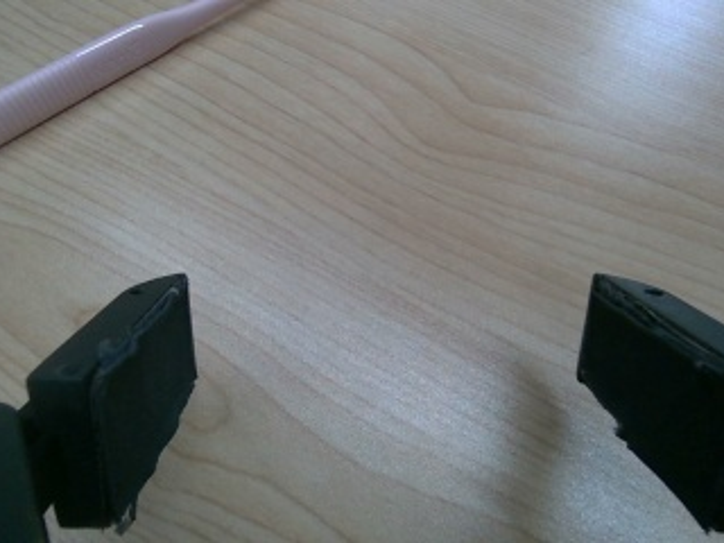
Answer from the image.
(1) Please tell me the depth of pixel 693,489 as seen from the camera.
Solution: 69 mm
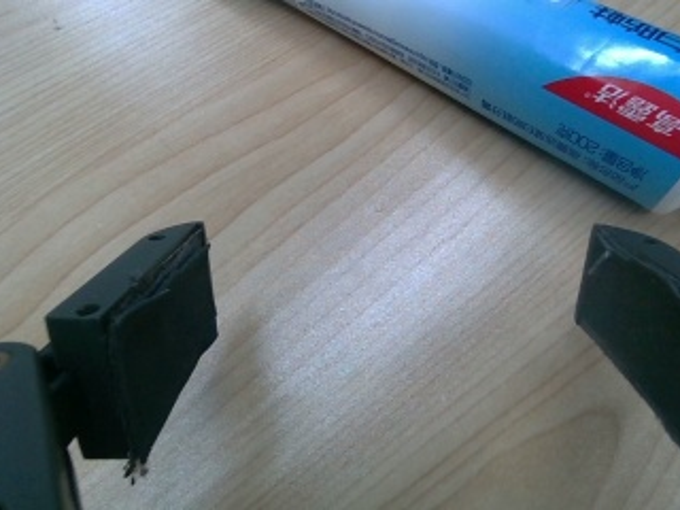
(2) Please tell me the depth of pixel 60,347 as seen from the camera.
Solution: 67 mm
